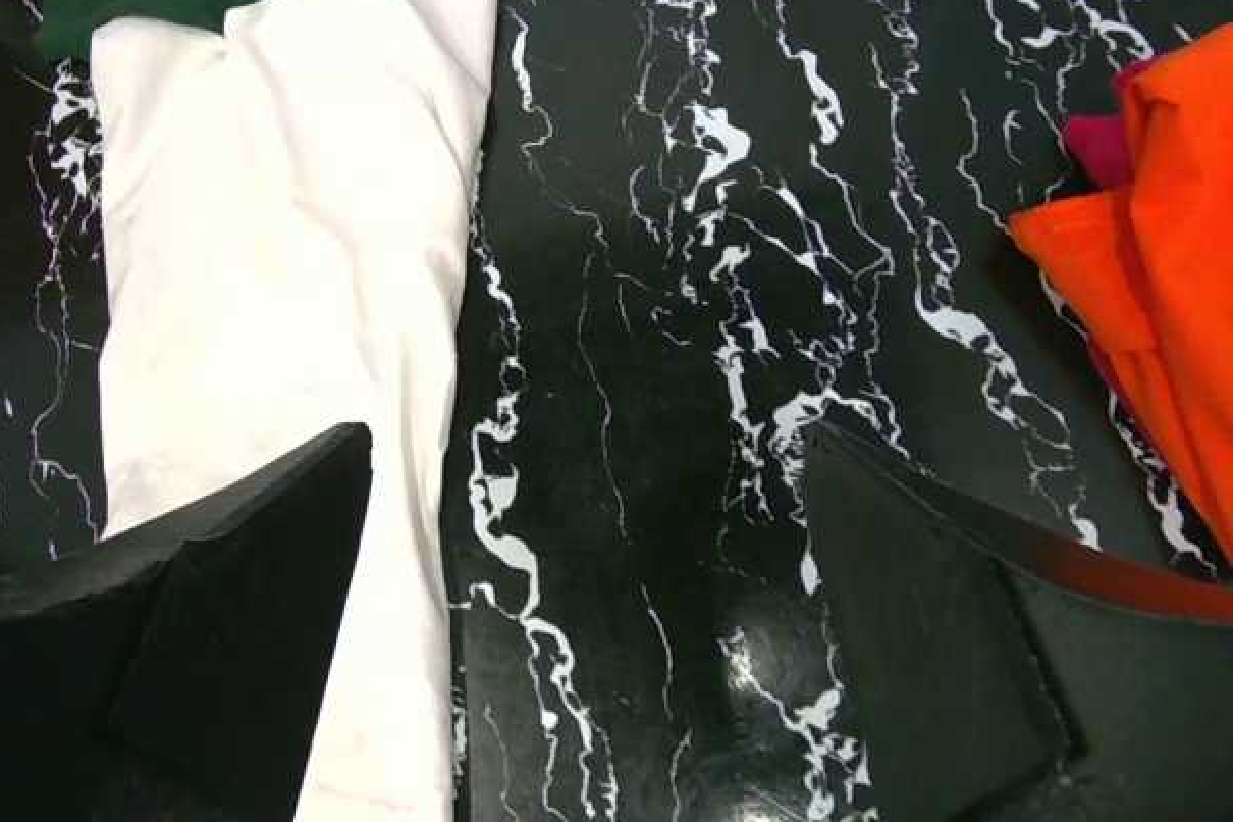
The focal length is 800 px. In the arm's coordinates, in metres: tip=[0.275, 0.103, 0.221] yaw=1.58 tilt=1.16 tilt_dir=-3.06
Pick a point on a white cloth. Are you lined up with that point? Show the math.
White cloth: at (288, 178)
Where the gripper would land if lowered vertically: (666, 521)
Error right in the image ≈ -0.179 m
Error up in the image ≈ 0.166 m
Image right, in the arm's axes = (cos(yaw), sin(yaw)) = (cos(1.58), sin(1.58)) = (-0.009, 1.000)
Image up, in the arm's axes = (-sin(yaw), cos(yaw)) = (-1.000, -0.009)
Move = error right × image right + error up × image up = -0.179 × (-0.009, 1.000) + 0.166 × (-1.000, -0.009) = (-0.164, -0.180) m
New position = tip + move = (0.275, 0.103) + (-0.164, -0.180) = (0.111, -0.077) m
Distance to move = √((-0.164)² + (-0.180)²) = 0.244 m
Lined up (within 0.02 m)? 0.244 ≥ 0.02, so no
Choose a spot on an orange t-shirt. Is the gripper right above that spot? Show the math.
Orange t-shirt: at (1136, 255)
Where the gripper would land if lowered vertically: (666, 521)
Error right in the image ≈ 0.191 m
Error up in the image ≈ 0.096 m
Image right, in the arm's axes = (cos(yaw), sin(yaw)) = (cos(1.58), sin(1.58)) = (-0.009, 1.000)
Image up, in the arm's axes = (-sin(yaw), cos(yaw)) = (-1.000, -0.009)
Move = error right × image right + error up × image up = 0.191 × (-0.009, 1.000) + 0.096 × (-1.000, -0.009) = (-0.098, 0.190) m
New position = tip + move = (0.275, 0.103) + (-0.098, 0.190) = (0.177, 0.293) m
Distance to move = √((-0.098)² + 0.190²) = 0.214 m
Lined up (within 0.02 m)? 0.214 ≥ 0.02, so no
